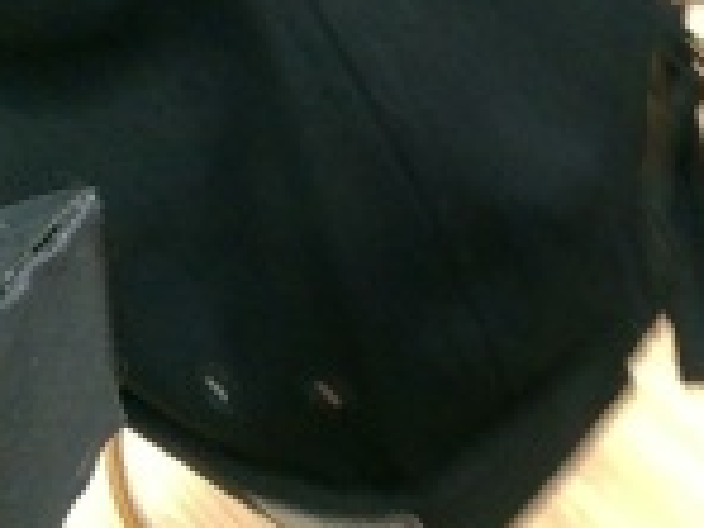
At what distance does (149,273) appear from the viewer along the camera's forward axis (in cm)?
20.0

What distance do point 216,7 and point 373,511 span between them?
0.09 metres

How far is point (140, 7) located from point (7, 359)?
13.5 centimetres

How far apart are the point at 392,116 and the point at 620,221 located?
5.4 cm

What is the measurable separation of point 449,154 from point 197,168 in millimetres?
49

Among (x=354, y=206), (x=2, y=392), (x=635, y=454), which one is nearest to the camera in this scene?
(x=2, y=392)

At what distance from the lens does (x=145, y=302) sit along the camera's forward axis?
7.87 inches

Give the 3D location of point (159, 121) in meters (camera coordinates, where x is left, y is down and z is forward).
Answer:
(0.036, -0.027, 0.200)

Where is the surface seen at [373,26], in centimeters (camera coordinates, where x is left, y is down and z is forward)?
(-0.4, -3.9, 16.9)

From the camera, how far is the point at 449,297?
0.17m

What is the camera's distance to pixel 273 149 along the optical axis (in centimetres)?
17.4

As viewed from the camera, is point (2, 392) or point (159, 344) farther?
point (159, 344)

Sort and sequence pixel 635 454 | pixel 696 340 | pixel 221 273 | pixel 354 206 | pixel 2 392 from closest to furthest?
1. pixel 2 392
2. pixel 354 206
3. pixel 221 273
4. pixel 696 340
5. pixel 635 454

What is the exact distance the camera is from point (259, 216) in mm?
179

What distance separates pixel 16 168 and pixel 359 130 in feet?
0.31

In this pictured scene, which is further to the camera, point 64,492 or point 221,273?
point 221,273

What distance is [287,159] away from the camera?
0.561 feet

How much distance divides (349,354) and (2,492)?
9.8cm

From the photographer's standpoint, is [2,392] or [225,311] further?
[225,311]

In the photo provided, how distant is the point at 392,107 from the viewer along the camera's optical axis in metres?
0.17

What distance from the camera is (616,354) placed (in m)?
0.21

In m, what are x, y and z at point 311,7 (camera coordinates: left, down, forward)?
(0.006, -0.042, 0.168)

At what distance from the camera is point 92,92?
0.701ft
